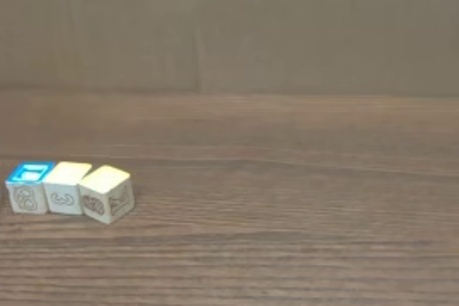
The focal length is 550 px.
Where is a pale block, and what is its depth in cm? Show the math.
Pixel: (104, 184)
Opposite edges: (102, 167), (111, 222)
Span in pixels = √((111 − 102)² + (222 − 167)²) = 56 px
True span ≈ 4.4 cm
Depth = focal length × true span / span in pixels = 550 × 4.4 / 56 = 43.2 cm
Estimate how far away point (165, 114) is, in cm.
60.2
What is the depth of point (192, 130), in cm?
56.4
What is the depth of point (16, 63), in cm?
68.6
